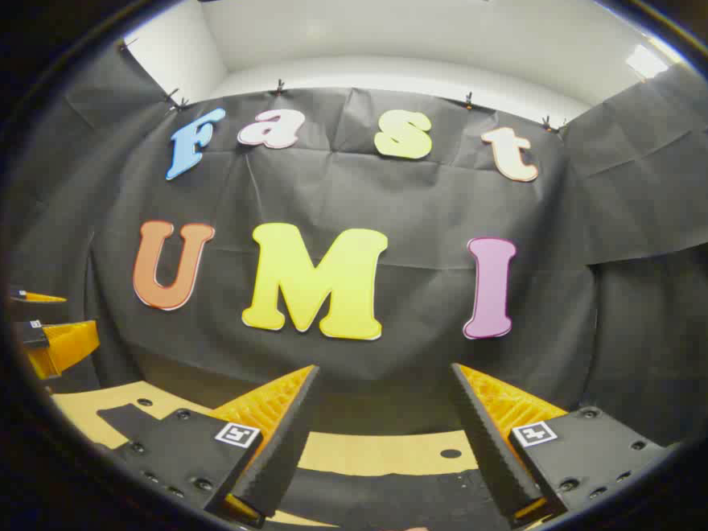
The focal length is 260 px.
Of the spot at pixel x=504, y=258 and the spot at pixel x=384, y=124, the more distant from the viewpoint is the spot at pixel x=384, y=124.
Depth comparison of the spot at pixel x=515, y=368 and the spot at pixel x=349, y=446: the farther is the spot at pixel x=515, y=368.
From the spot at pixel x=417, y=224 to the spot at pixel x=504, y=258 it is 30.8 cm.
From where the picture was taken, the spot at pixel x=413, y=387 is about 61.9 cm away.
